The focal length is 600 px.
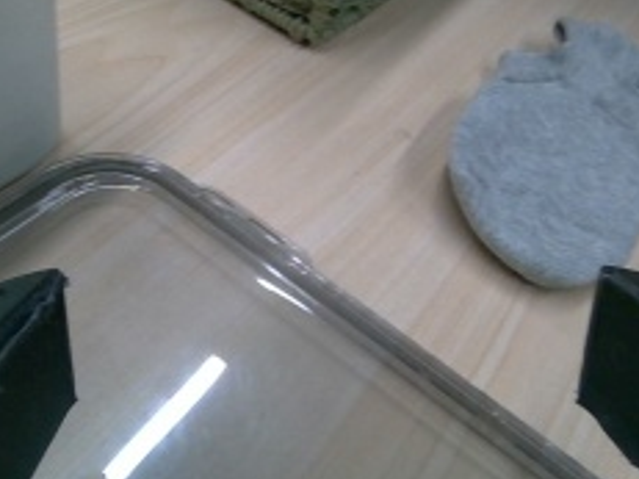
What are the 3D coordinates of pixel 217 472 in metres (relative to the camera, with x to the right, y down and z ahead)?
(-0.024, 0.054, 0.135)

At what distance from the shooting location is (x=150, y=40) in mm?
224

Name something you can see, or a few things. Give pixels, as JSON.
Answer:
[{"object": "clear lid", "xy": [264, 286]}]

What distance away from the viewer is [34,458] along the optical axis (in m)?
0.075

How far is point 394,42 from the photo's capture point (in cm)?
25.9

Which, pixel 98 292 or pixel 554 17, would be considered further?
pixel 554 17

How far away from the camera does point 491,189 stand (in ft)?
0.676

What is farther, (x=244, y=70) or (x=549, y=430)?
(x=244, y=70)

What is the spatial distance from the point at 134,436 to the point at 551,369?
0.118 metres

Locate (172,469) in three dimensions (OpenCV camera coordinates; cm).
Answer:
(-3.4, 5.3, 13.3)

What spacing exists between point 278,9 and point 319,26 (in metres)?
0.019

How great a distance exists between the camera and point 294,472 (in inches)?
5.50

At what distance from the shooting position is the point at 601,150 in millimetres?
238

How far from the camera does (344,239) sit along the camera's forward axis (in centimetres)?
18.8

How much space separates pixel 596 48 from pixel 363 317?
18.2 centimetres

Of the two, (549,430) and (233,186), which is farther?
(233,186)

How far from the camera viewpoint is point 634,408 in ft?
0.280

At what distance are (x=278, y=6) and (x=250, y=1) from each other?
0.013 m
